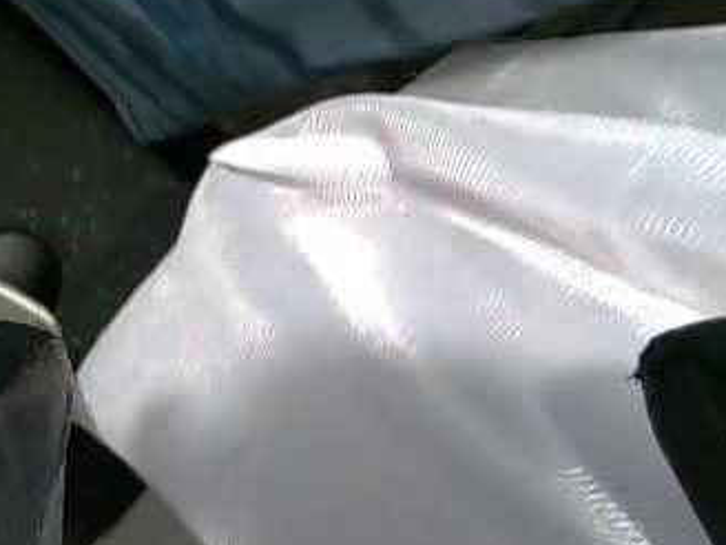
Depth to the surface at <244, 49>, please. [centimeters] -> 31.1 centimeters.
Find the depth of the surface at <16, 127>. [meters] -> 0.577 meters.
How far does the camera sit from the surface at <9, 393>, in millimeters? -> 77 millimeters.
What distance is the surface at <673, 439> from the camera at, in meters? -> 0.104 meters.
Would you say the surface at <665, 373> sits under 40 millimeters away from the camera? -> No.
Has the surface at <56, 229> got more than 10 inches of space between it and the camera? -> Yes.
